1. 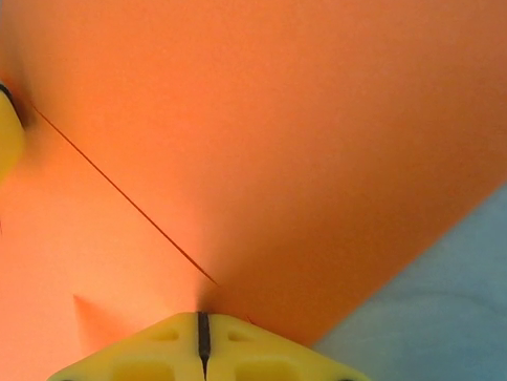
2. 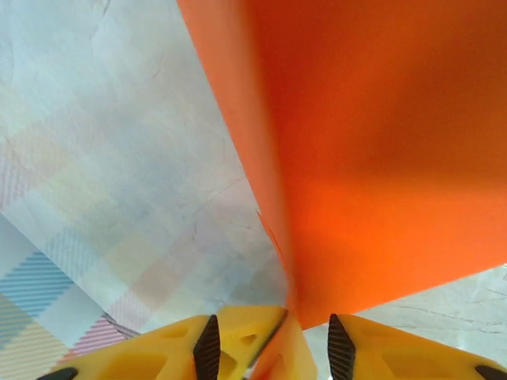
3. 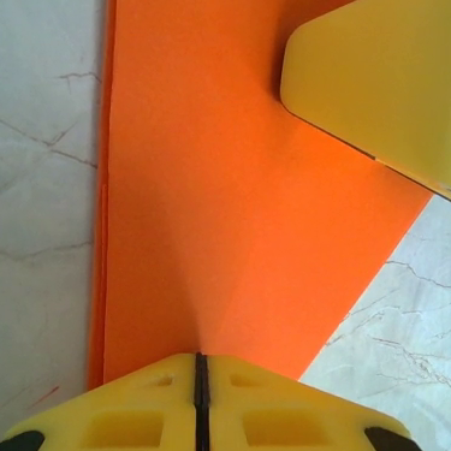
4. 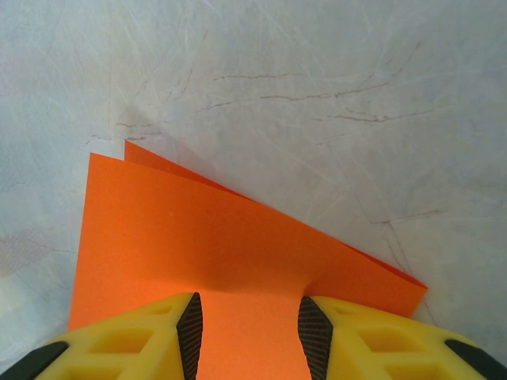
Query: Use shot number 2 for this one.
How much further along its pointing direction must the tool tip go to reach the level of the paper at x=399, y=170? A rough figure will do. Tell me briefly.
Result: About 3 centimetres.
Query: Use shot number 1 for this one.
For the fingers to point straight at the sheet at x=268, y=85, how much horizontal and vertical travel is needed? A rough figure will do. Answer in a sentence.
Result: Go 1 centimetre right and 6 centimetres up.
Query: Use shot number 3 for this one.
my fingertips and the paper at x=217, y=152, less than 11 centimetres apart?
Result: Yes.
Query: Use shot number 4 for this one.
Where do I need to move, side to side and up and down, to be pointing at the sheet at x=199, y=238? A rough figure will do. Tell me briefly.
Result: Approximately 2 centimetres left and 1 centimetre up.
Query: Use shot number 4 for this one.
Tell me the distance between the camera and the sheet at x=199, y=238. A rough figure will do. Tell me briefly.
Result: Around 10 centimetres.
